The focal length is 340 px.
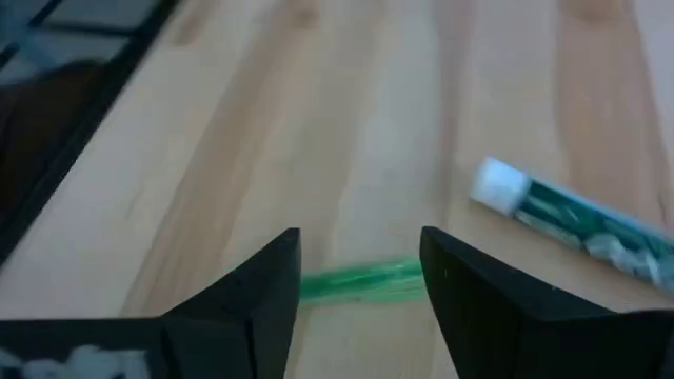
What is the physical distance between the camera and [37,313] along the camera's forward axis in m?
0.135

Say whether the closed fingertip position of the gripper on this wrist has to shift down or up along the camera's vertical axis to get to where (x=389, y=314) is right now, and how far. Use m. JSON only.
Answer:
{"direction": "down", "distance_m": 0.028}

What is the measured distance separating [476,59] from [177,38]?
173mm

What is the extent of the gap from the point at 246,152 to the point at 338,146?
44 mm

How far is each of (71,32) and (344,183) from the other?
21.0cm

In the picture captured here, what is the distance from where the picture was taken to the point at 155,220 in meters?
0.150

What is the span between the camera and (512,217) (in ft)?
0.446

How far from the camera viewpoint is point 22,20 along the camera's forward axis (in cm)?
22.7

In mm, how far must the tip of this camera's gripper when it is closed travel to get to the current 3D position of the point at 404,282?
31

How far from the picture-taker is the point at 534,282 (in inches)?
2.80

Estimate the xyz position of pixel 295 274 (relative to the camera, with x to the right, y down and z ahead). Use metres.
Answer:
(-0.011, 0.024, 0.092)

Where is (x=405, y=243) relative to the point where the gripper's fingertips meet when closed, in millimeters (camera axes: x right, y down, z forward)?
(17, 4, 27)

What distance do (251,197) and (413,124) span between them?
0.082m

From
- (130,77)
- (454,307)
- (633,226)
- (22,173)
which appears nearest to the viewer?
(454,307)

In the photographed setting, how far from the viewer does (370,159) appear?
0.510ft

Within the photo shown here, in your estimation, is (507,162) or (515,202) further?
(507,162)

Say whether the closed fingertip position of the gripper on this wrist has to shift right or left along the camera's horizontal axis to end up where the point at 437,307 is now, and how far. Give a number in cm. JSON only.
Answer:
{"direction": "right", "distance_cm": 1.8}

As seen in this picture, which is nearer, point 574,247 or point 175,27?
point 574,247

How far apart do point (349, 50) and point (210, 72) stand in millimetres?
78

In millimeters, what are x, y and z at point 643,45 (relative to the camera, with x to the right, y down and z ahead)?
(157, -71, 173)

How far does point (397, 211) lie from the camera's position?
143 millimetres

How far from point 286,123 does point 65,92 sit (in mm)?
133

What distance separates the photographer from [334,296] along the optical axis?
129 mm

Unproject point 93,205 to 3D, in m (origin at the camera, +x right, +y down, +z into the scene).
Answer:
(-0.111, 0.009, 0.156)

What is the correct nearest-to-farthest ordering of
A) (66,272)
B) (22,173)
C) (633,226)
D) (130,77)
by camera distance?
(633,226) → (66,272) → (22,173) → (130,77)

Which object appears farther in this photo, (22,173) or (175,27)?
(175,27)

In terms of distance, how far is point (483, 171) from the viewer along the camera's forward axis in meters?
0.134
